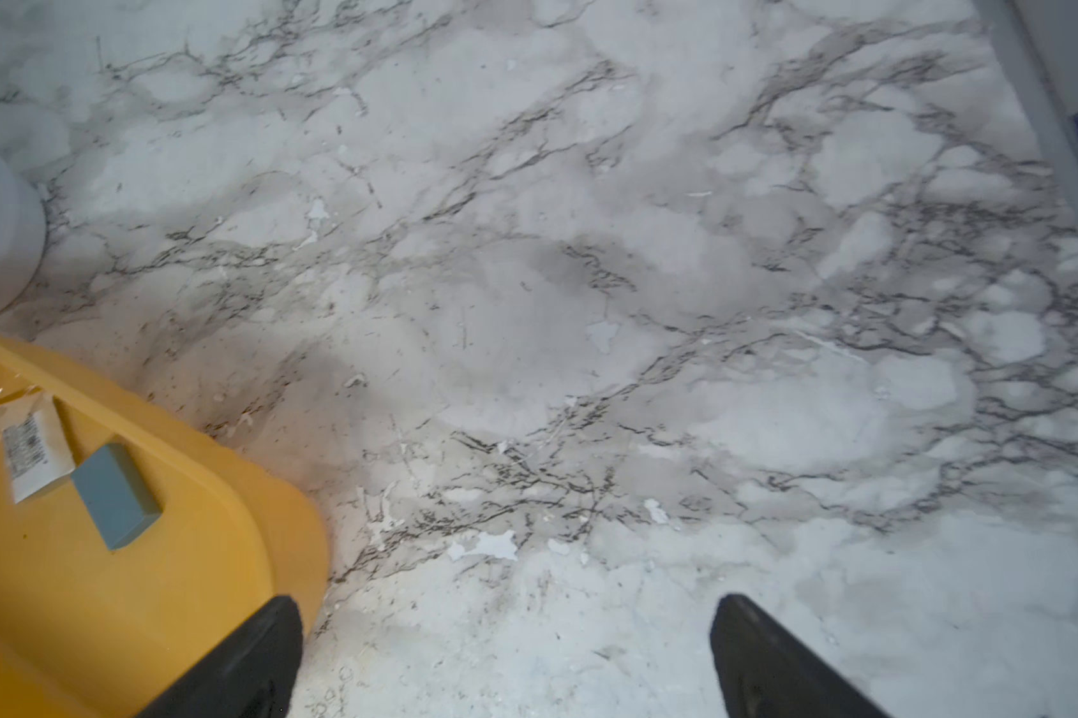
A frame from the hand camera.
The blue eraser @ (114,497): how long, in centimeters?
4.8 cm
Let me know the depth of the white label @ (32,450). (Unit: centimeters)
22.2 cm
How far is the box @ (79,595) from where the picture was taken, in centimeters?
21.8 cm
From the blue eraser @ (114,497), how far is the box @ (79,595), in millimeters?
53 mm
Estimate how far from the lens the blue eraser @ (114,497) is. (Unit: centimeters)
21.3 cm
